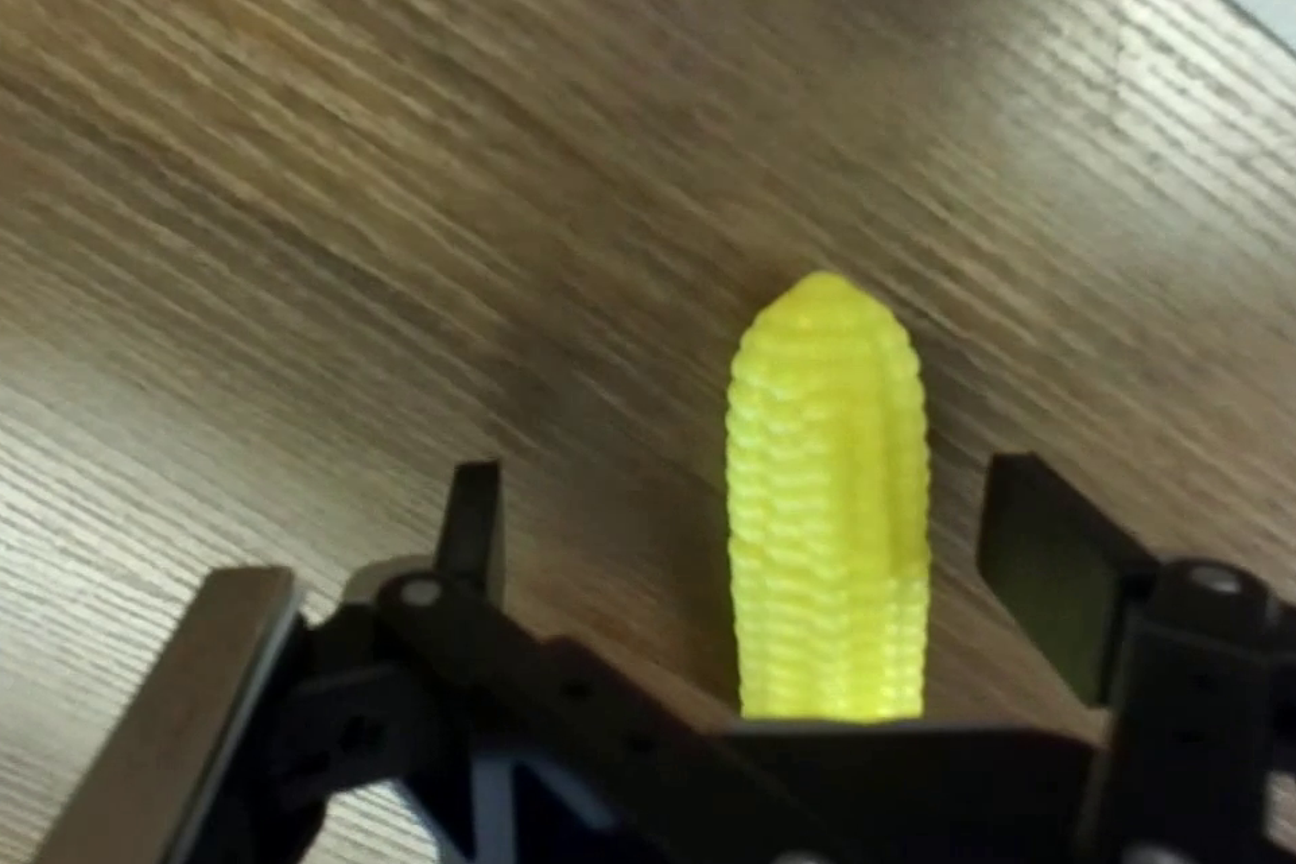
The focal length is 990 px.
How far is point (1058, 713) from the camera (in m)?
0.19
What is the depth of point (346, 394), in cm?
17.1
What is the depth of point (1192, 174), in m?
0.15
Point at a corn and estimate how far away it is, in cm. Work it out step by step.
Pixel: (830, 508)
Endpoints: (726, 496), (928, 496)
Size in pixels = 928 - 726 = 202 px
Actual size ≈ 3.0 cm
Depth = focal length · actual size / size in pixels = 990 · 3.0 / 202 = 14.7 cm
